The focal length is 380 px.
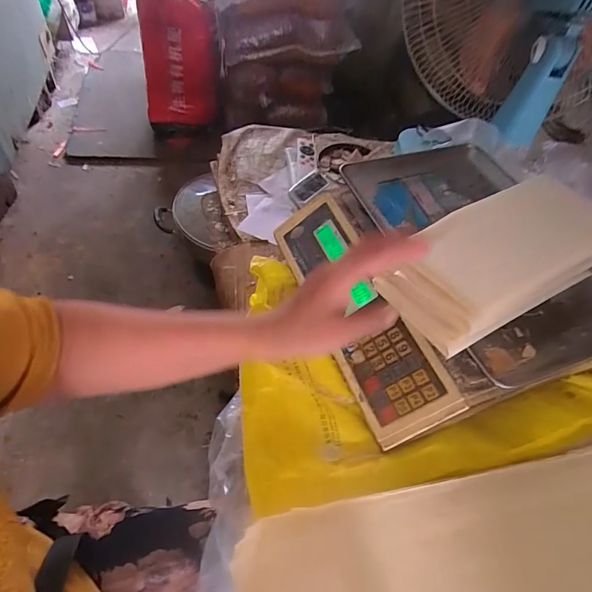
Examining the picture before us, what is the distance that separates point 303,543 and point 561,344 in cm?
32.2

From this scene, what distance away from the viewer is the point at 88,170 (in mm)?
1423

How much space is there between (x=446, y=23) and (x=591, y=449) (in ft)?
2.065

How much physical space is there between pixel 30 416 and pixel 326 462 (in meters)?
0.793

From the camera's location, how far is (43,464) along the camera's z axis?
76.7 cm

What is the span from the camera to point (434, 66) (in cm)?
68.1

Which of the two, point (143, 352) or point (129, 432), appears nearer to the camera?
point (143, 352)

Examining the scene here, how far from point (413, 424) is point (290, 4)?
138.4cm

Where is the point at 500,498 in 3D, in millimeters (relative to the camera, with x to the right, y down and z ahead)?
(197, 198, 370)

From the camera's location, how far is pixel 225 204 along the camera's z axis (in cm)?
70.7

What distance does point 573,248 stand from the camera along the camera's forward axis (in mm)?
397

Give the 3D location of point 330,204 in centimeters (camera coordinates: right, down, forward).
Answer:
(4.5, -12.1, 53.7)

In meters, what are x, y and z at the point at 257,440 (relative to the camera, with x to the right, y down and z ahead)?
(-0.041, 0.151, 0.383)

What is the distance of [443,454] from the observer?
1.307 ft

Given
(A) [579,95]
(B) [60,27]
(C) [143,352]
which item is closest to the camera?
(C) [143,352]

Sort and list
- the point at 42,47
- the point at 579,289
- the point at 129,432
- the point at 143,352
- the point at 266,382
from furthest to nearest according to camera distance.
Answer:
the point at 42,47 > the point at 129,432 > the point at 579,289 > the point at 266,382 > the point at 143,352

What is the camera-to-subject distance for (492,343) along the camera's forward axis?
1.272 feet

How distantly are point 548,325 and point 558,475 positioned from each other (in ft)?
0.504

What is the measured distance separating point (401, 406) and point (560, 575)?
0.196 meters

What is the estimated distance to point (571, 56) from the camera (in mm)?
566

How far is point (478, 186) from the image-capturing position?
0.550m

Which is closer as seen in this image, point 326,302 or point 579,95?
point 326,302

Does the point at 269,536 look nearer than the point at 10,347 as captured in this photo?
No
